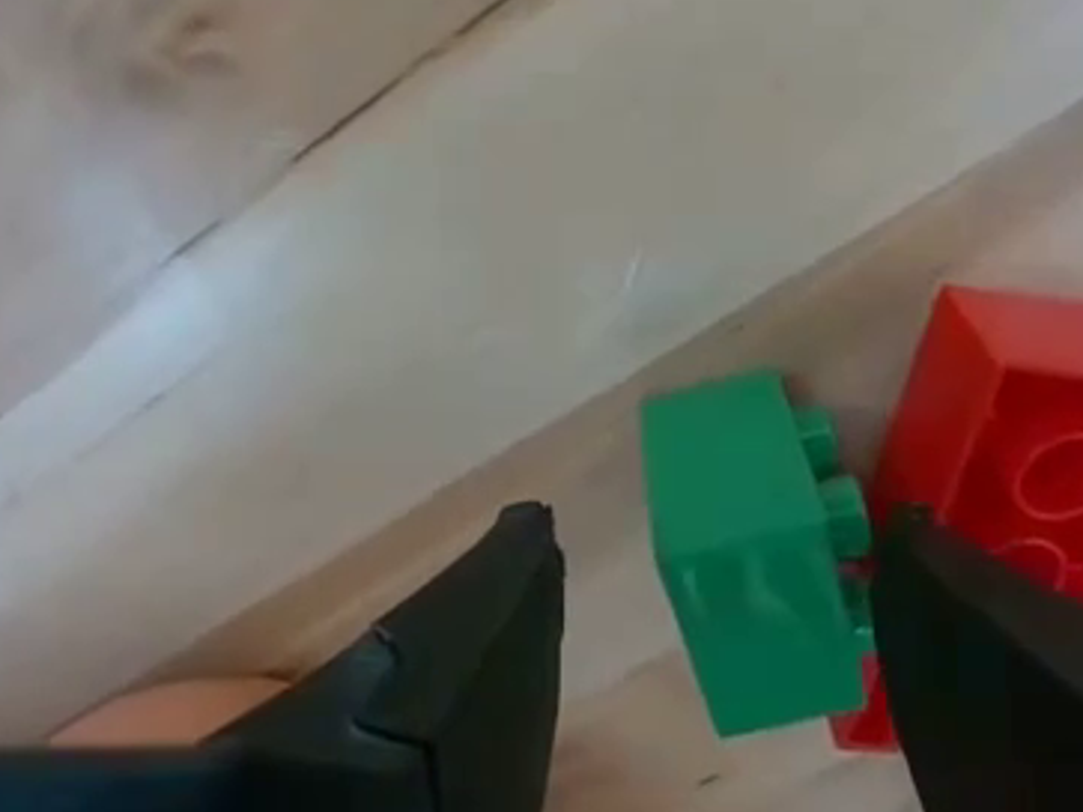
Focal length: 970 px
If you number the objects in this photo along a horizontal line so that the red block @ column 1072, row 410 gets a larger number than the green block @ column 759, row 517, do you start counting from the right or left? left
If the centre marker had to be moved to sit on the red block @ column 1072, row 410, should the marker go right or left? right
